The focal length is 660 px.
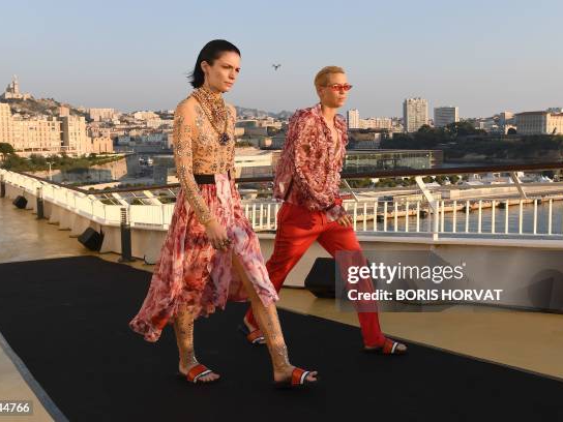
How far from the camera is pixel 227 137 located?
2.88m

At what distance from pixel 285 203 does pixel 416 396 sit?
1.24 metres

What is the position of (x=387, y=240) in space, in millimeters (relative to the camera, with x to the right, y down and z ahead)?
(788, 219, 4894)

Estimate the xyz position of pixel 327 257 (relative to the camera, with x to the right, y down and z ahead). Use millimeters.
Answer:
(372, 372, 5322)

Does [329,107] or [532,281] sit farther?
[532,281]

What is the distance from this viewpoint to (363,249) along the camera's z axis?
497cm

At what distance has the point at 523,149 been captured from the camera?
2884 inches

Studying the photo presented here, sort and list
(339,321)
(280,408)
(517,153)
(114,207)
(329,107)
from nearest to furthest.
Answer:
1. (280,408)
2. (329,107)
3. (339,321)
4. (114,207)
5. (517,153)

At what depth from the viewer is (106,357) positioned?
3404mm

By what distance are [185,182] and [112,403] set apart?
0.96 m

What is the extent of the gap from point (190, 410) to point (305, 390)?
0.51m

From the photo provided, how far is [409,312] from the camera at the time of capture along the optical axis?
445cm

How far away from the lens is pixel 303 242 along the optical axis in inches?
136

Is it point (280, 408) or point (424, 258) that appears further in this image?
point (424, 258)

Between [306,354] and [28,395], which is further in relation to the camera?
[306,354]

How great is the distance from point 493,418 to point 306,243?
1.33 meters

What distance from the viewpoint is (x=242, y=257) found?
9.16 feet

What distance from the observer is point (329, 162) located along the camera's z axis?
11.0 ft

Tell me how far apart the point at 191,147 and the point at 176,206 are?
11.1 inches

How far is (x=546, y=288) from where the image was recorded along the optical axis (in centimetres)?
435

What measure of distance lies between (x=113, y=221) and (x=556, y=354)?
555 centimetres

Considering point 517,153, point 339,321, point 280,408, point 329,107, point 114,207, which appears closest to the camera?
point 280,408

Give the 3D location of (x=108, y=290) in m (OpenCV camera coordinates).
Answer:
(-1.42, 0.65, 5.38)
